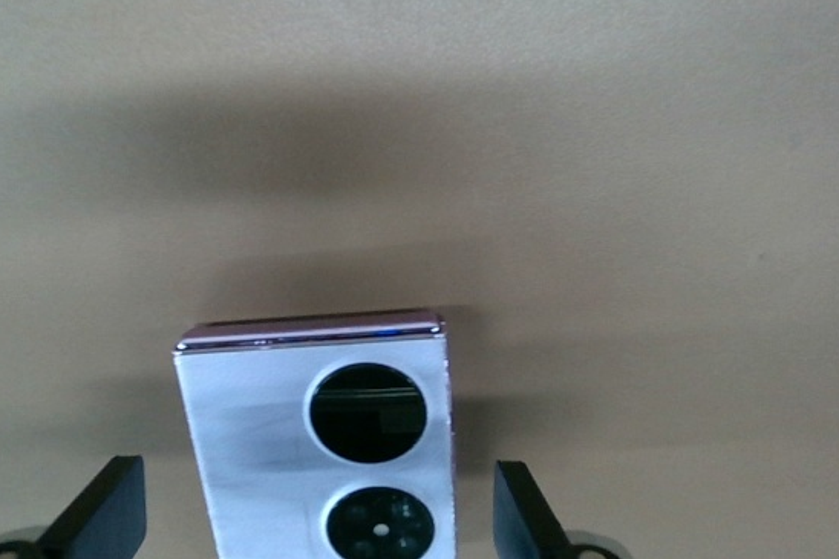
Query: Give me the fingertip distance to the lilac-white phone at [316, 451].
Result: 0.7 centimetres.
